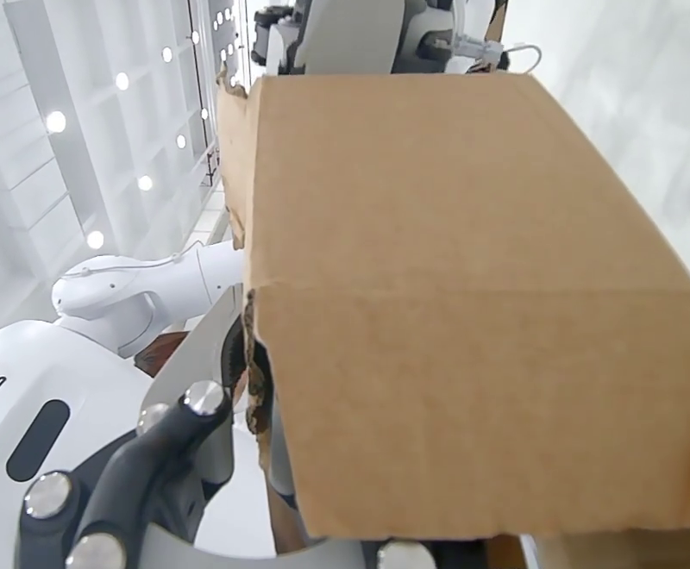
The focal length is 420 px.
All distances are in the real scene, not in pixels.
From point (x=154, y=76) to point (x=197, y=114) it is 108.9 cm.
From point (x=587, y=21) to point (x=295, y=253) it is 41.9 cm.
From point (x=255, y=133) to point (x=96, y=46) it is 563.7 cm.
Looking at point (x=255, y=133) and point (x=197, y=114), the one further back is point (x=197, y=114).
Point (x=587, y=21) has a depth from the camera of 36.2 cm.
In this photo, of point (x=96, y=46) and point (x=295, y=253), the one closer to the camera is point (x=295, y=253).
